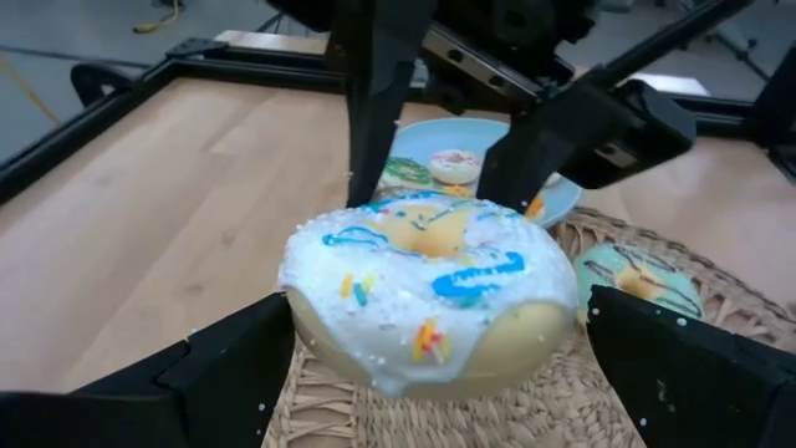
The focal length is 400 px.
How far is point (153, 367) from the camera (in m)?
0.064
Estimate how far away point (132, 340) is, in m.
0.249
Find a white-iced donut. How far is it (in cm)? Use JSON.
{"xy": [429, 284], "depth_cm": 8.6}
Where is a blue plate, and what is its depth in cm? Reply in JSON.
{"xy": [427, 137], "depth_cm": 39.8}
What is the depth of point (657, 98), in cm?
15.2
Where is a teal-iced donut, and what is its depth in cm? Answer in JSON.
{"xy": [612, 265], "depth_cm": 26.5}
